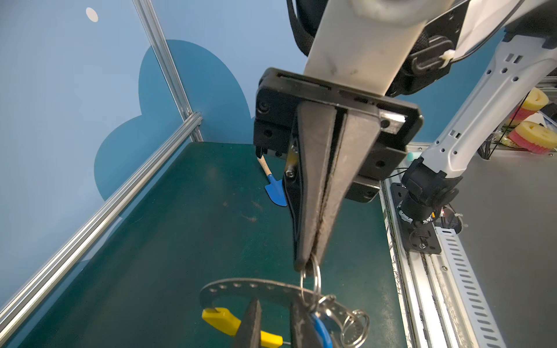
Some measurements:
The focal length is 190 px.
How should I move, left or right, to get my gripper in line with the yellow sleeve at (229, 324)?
Left
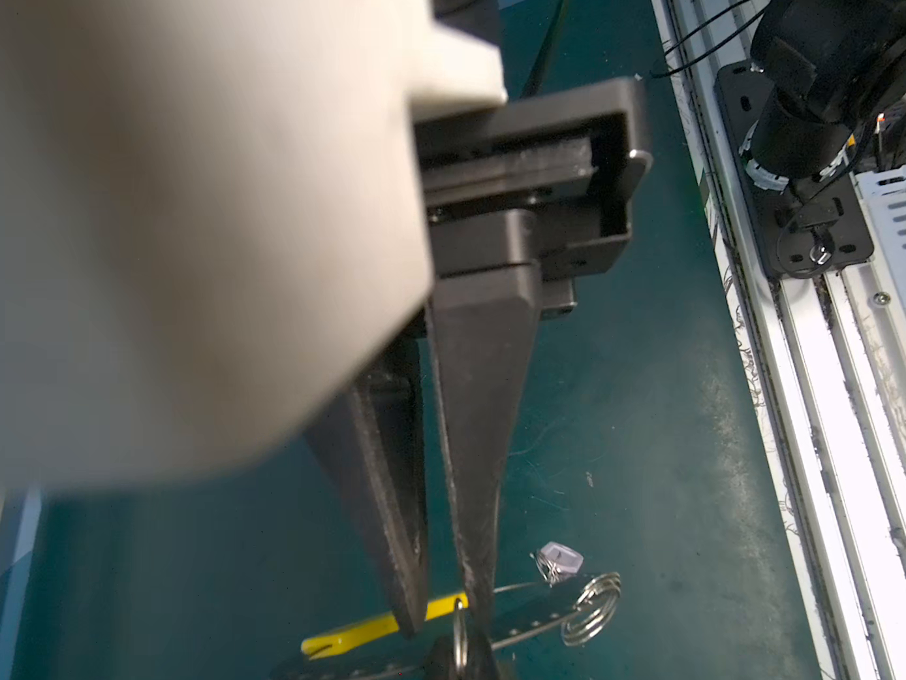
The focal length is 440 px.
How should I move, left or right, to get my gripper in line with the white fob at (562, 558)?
Right
